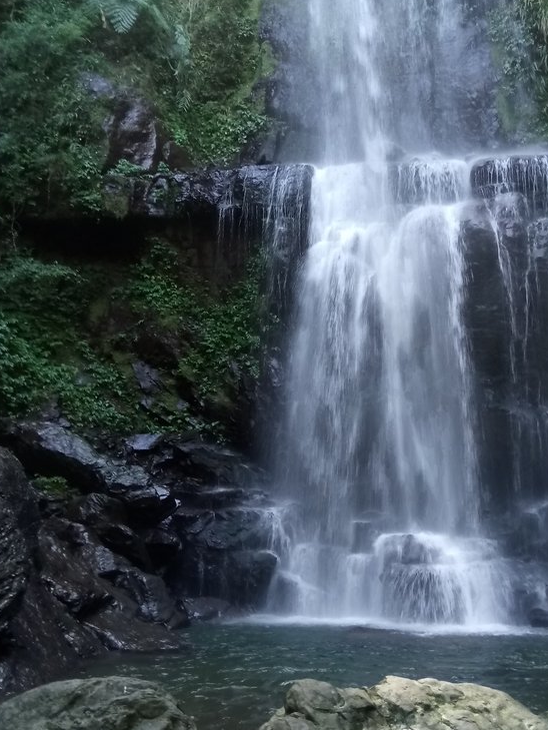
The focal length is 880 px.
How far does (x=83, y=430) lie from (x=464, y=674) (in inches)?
281

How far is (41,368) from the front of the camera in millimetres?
13184

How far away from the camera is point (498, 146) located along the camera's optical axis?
17312 mm

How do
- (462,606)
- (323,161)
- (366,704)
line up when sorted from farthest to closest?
(323,161)
(462,606)
(366,704)

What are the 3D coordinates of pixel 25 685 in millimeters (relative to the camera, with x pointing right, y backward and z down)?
(-2065, -7422, 2671)

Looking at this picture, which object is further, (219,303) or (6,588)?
(219,303)

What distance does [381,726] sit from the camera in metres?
3.71

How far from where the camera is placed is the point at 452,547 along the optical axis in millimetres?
11802

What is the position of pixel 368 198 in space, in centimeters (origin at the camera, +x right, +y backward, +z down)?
(163, -1504, -288)

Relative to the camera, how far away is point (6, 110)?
14567 millimetres

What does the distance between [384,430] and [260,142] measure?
712cm

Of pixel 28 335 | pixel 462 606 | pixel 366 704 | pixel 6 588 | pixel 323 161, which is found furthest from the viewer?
pixel 323 161

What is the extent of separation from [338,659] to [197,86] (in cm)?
1309

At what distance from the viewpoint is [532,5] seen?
18.2 meters

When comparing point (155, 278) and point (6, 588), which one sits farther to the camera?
point (155, 278)

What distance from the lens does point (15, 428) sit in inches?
466

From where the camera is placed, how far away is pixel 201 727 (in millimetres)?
6009

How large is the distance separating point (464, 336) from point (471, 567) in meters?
3.84

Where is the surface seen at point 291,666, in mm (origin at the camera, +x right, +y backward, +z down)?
(161, -7982, 2733)

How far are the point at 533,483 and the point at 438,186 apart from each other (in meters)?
5.22

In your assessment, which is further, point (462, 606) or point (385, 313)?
point (385, 313)

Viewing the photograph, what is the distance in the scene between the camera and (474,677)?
742 cm

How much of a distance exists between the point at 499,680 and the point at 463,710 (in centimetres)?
376
